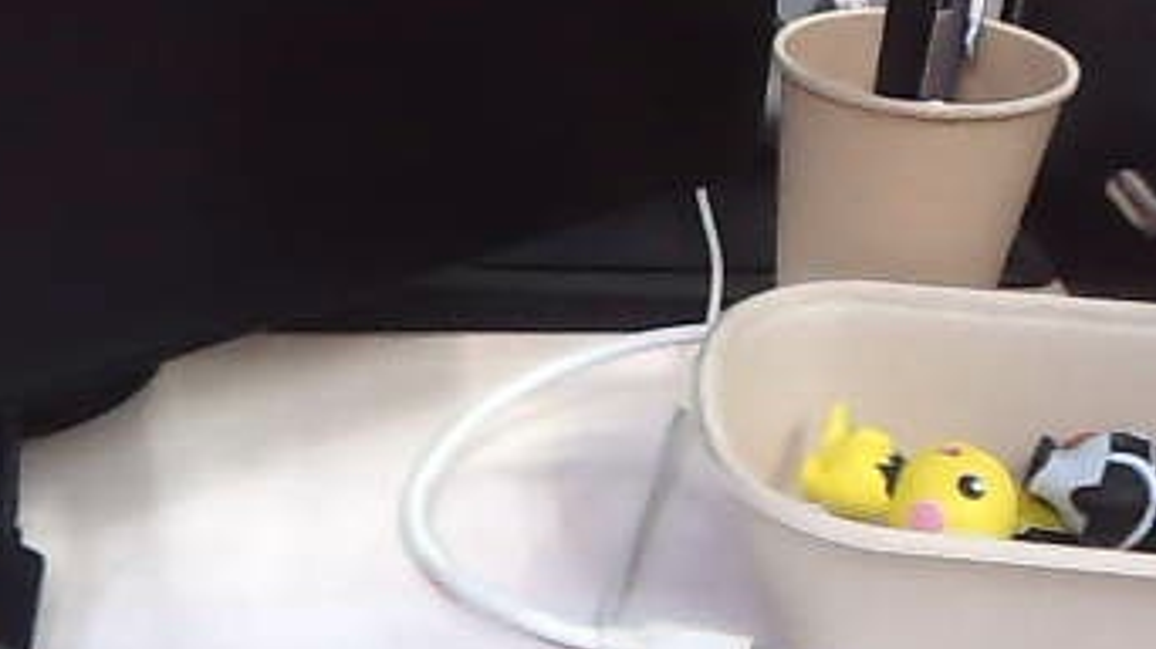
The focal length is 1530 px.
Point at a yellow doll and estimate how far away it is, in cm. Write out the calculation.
Location: (921, 488)
Edge pixels: (813, 450), (1019, 515)
Size in pixels = √((1019 − 813)² + (515 − 450)²) = 216 px
Actual size ≈ 4.9 cm
Depth = focal length × actual size ÷ size in pixels = 1530 × 4.9 ÷ 216 = 34.7 cm
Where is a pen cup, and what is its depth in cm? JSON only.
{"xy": [914, 140], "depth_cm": 36.5}
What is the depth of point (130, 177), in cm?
31.4
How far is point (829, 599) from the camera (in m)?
0.314
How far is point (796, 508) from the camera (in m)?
0.300
